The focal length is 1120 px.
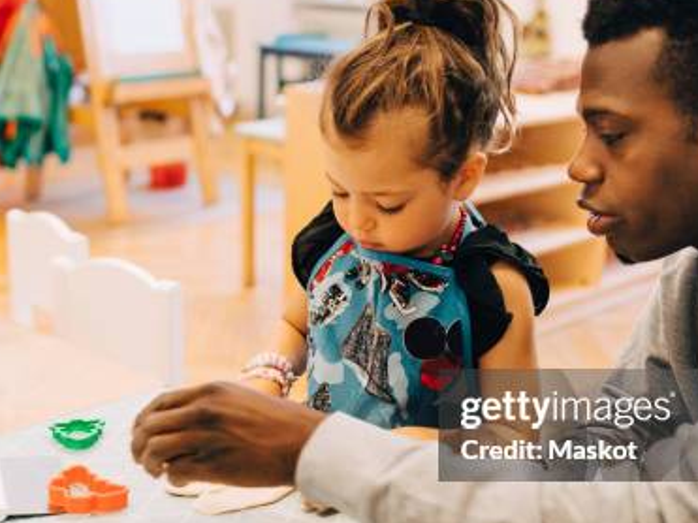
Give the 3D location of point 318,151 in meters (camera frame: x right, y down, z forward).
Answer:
(-0.09, -0.35, 3.53)

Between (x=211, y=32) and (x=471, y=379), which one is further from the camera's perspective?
(x=211, y=32)

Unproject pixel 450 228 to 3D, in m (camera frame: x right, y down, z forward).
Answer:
(0.12, -0.04, 1.28)

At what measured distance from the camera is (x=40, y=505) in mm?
1054

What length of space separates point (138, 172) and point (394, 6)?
4955 mm

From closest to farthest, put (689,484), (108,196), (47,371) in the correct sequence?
1. (689,484)
2. (47,371)
3. (108,196)

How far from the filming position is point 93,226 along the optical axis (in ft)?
16.0

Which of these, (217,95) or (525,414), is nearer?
(525,414)

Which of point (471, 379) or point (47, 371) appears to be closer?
point (471, 379)

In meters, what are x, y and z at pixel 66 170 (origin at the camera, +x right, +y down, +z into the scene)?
(-1.52, -0.49, 6.02)

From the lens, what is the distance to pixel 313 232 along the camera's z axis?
1.36m

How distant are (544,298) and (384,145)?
0.26 metres

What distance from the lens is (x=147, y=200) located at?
541cm

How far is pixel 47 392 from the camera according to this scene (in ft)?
4.58

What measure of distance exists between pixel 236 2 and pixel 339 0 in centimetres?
81

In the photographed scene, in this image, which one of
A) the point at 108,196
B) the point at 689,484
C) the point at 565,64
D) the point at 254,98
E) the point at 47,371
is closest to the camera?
the point at 689,484

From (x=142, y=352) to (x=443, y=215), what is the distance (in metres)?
0.63

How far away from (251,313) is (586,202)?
9.22 feet

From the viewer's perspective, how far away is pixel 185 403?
0.93 m

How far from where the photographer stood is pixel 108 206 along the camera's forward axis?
16.5 ft

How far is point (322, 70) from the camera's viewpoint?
1.40 meters

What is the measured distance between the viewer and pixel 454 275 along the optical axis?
4.07 ft

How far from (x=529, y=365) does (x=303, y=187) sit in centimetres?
245
